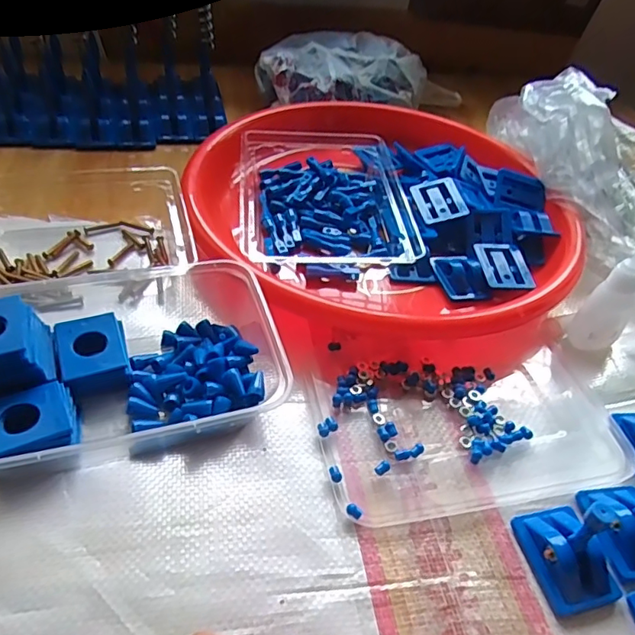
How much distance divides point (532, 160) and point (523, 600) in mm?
363

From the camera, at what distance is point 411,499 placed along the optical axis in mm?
264

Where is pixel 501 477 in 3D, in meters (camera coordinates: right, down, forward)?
(0.097, 0.085, 0.280)

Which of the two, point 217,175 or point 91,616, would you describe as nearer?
point 91,616

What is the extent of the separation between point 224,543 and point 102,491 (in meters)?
0.065

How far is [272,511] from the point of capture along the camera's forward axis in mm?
253

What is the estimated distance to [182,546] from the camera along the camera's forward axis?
0.236 meters

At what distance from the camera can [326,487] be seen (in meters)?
0.264

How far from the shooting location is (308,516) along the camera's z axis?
25.3 cm

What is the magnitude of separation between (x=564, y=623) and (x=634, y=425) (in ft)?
0.409

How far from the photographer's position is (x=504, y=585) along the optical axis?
0.241 m

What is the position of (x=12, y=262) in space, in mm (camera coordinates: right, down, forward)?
(-207, -37, 359)

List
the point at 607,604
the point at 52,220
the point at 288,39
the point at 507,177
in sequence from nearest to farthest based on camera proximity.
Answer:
1. the point at 607,604
2. the point at 52,220
3. the point at 507,177
4. the point at 288,39

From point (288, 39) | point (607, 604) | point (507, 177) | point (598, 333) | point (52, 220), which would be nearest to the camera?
point (607, 604)

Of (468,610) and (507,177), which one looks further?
(507,177)

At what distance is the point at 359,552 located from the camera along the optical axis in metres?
0.245

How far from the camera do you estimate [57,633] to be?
20.7cm

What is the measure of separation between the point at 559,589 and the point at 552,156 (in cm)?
33.9

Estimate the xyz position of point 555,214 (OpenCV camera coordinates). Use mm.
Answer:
(190, -82, 424)

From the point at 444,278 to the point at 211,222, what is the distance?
17.0 cm

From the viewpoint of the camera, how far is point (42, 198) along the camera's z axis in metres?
0.422

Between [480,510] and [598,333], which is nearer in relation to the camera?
[480,510]

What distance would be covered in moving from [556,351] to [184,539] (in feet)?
0.840
